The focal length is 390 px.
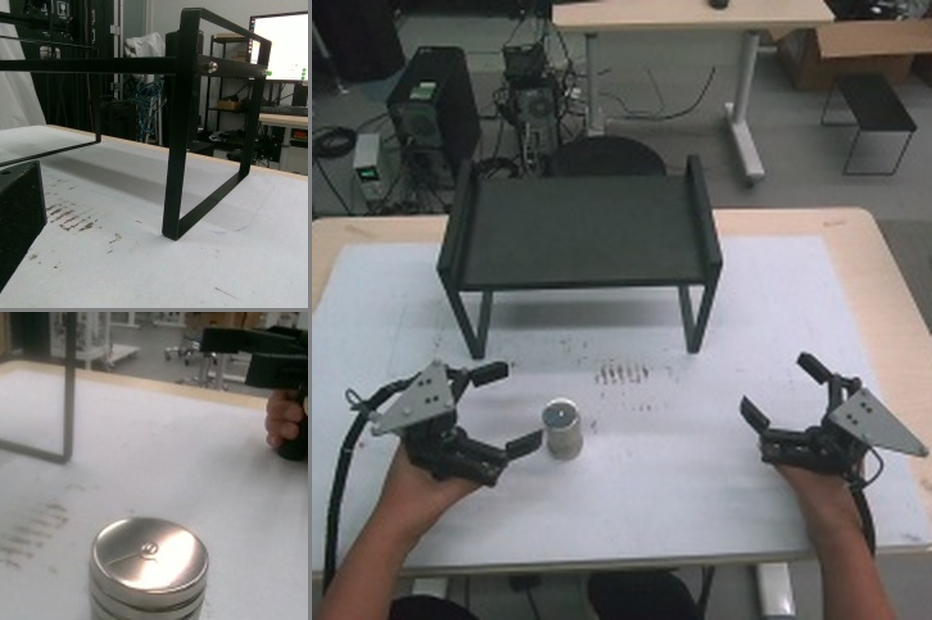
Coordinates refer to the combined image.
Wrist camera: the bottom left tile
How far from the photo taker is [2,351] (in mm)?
3001

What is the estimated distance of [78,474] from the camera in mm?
333

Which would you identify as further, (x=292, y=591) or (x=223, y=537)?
(x=223, y=537)

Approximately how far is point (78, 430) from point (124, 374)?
2563mm

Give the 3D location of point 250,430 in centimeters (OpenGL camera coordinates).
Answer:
(10.3, 3.8, -45.9)

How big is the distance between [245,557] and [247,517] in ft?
0.15

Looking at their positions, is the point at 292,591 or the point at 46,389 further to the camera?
the point at 46,389

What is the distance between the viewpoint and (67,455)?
347 millimetres

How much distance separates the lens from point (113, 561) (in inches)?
5.07

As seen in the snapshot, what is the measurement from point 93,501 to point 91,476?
0.04 metres

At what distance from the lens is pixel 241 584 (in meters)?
0.24

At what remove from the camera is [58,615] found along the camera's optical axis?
0.20 meters

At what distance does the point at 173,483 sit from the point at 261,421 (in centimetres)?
19.7

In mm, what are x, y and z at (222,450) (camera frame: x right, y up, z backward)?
(64, 15, -404)

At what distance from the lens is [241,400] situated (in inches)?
22.54

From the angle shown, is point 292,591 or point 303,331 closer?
point 292,591

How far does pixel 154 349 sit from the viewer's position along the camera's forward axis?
11.993 ft
